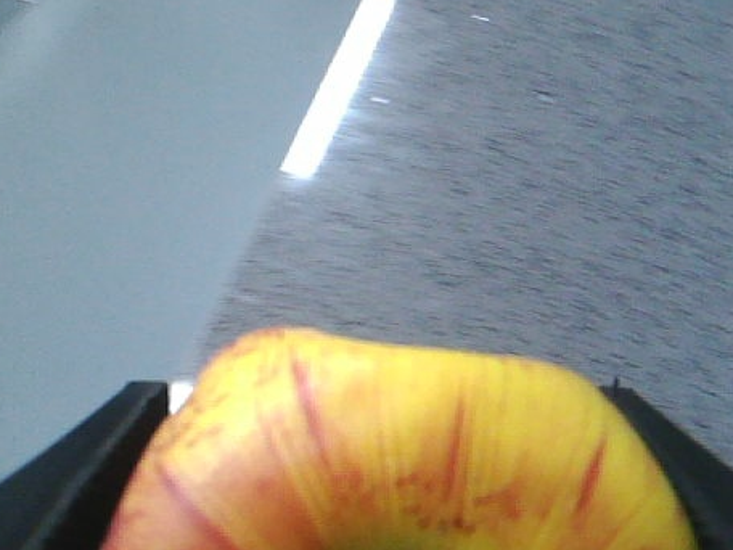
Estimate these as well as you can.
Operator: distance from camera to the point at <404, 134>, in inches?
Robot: around 17.8 inches
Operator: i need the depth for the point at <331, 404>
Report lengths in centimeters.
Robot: around 8.2 centimeters
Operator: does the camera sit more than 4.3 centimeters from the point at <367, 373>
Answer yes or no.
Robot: yes
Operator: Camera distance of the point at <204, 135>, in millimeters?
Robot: around 1633 millimeters
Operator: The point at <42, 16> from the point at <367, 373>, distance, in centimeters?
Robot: around 204.5 centimeters
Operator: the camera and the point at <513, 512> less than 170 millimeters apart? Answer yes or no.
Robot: yes
